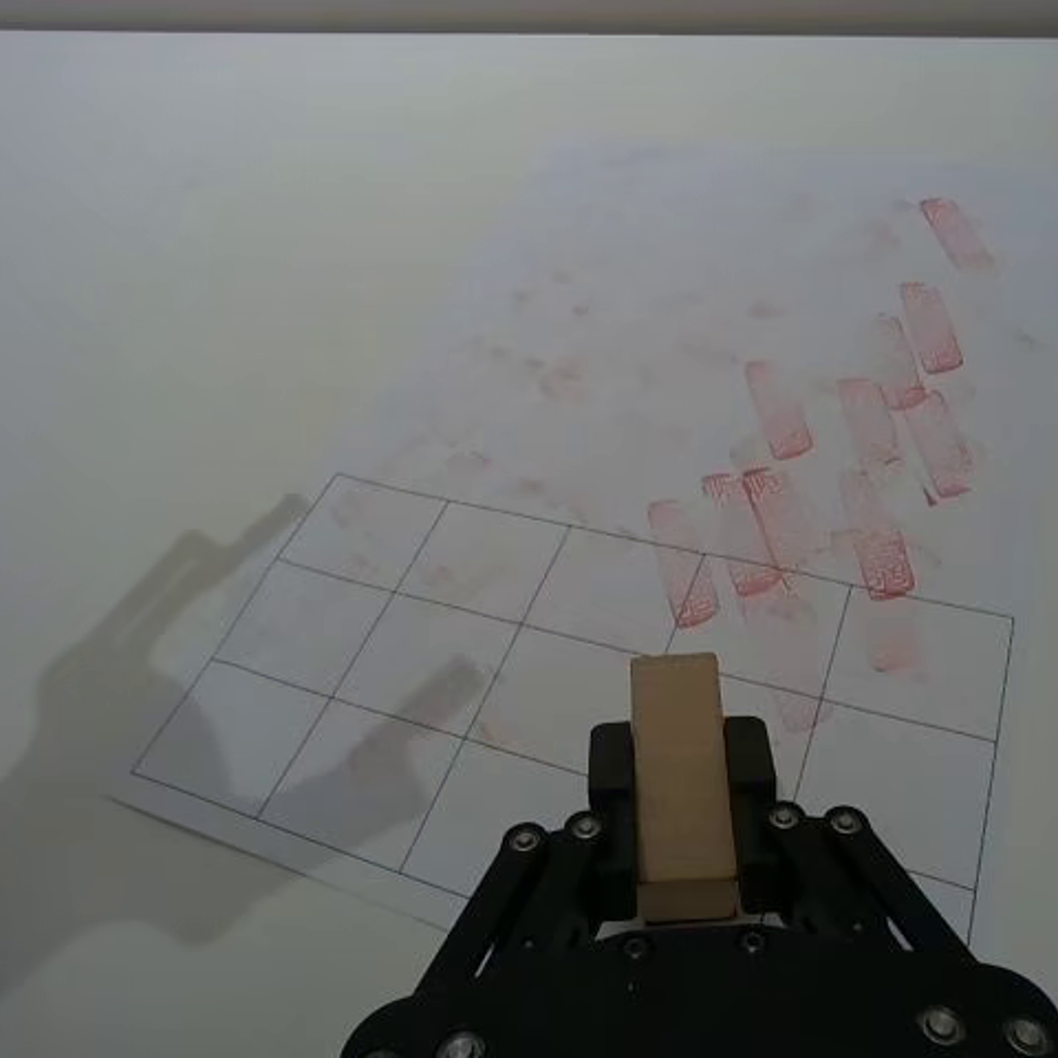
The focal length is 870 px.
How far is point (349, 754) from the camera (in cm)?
20.5
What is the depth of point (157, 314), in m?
0.30
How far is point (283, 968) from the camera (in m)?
0.18
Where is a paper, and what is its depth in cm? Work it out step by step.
Position in the image: (730, 406)
Opposite edges: (315, 501), (1034, 581)
Size in pixels = √((1034 - 315)² + (581 - 501)²) = 723 px
True size ≈ 19.1 cm
Depth = focal length × true size / size in pixels = 870 × 19.1 / 723 = 23.0 cm
